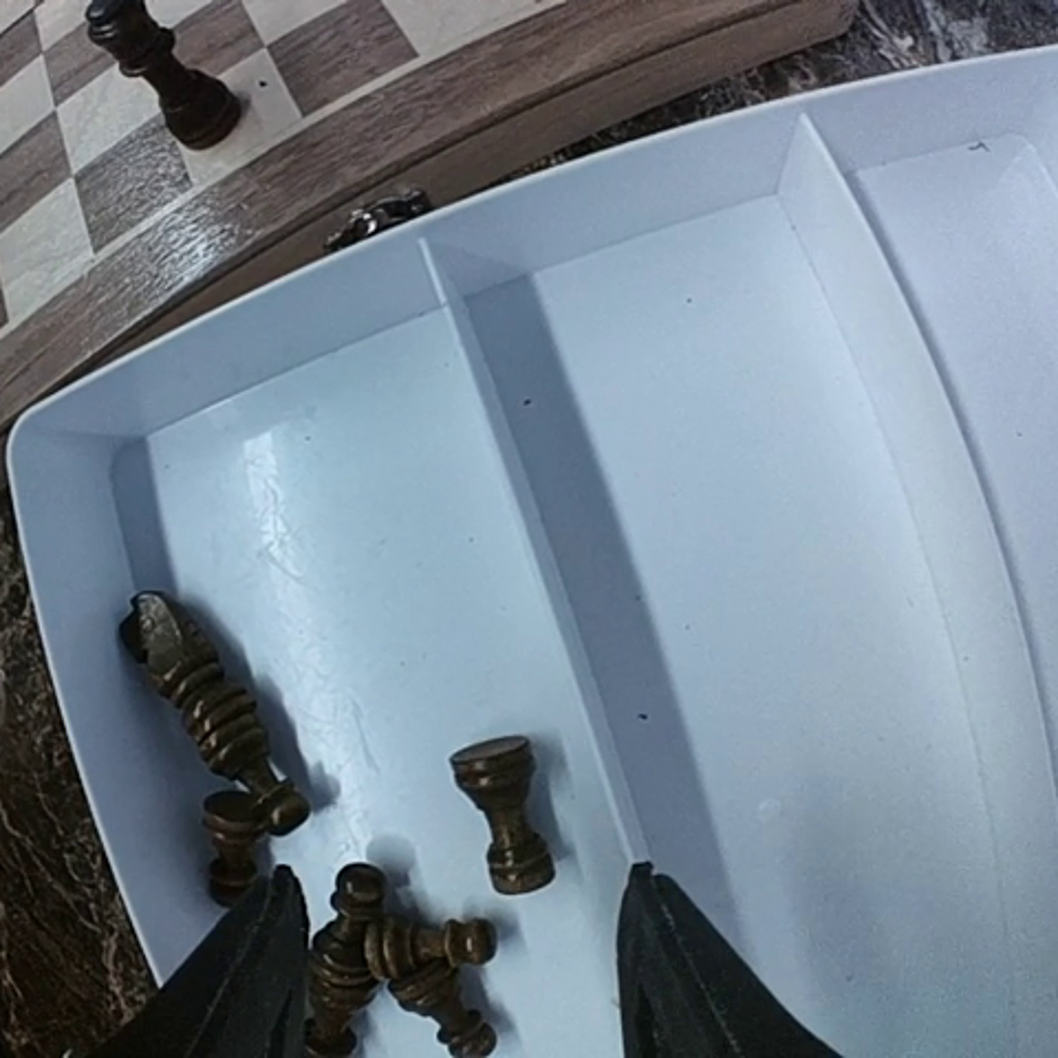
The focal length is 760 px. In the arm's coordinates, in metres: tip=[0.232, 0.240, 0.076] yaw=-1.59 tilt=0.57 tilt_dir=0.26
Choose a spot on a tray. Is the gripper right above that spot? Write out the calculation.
Tray: at (732, 457)
Where the gripper would land: (508, 814)
Gap right in the picture: about 0.047 m
Gap up in the picture: about 0.072 m
Picture right, in the arm's axes = (cos(yaw), sin(yaw)) = (cos(-1.59), sin(-1.59)) = (-0.019, -1.000)
Picture up, in the arm's axes = (-sin(yaw), cos(yaw)) = (1.000, -0.019)
Move = gap right * picture right + gap up * picture up = 0.047 * (-0.019, -1.000) + 0.072 * (1.000, -0.019) = (0.071, -0.048) m
Goal = tip + move = (0.232, 0.240) + (0.071, -0.048) = (0.303, 0.192) m
Distance to move = sqrt(0.071^2 + (-0.048)^2) = 0.086 m
Lined up (within 0.02 m)? 0.086 >= 0.02, so no
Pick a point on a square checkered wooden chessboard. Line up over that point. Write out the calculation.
Square checkered wooden chessboard: at (27, 133)
Where the gripper would land: (508, 814)
Gap right in the picture: about -0.134 m
Gap up in the picture: about 0.174 m
Picture right, in the arm's axes = (cos(yaw), sin(yaw)) = (cos(-1.59), sin(-1.59)) = (-0.019, -1.000)
Picture up, in the arm's axes = (-sin(yaw), cos(yaw)) = (1.000, -0.019)
Move = gap right * picture right + gap up * picture up = -0.134 * (-0.019, -1.000) + 0.174 * (1.000, -0.019) = (0.177, 0.131) m
Goal = tip + move = (0.232, 0.240) + (0.177, 0.131) = (0.409, 0.371) m
Distance to move = sqrt(0.177^2 + 0.131^2) = 0.220 m
Lined up to begin with (within 0.02 m)? 0.220 >= 0.02, so no
